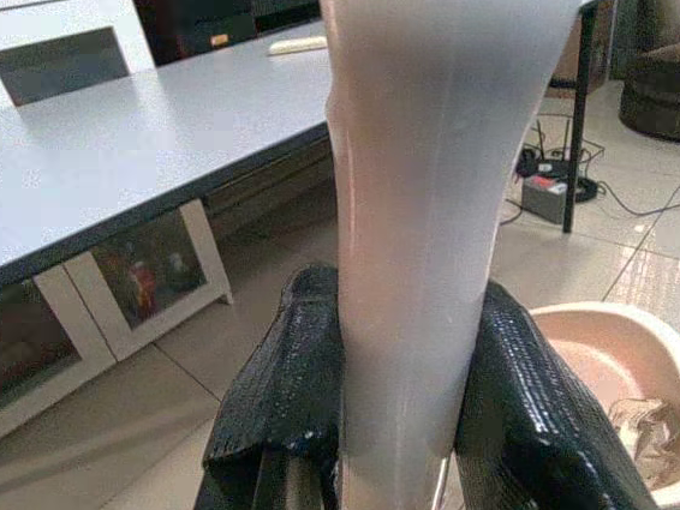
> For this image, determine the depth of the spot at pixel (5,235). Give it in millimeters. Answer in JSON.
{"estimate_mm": 414}
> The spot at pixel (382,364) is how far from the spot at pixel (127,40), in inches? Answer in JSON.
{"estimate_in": 44.4}
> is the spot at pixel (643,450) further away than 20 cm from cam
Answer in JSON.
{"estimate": true}
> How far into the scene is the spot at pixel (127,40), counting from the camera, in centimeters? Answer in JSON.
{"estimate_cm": 100.1}
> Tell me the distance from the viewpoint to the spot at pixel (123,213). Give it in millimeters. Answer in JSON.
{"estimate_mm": 424}
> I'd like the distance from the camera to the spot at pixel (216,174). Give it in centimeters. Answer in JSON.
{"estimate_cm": 47.6}
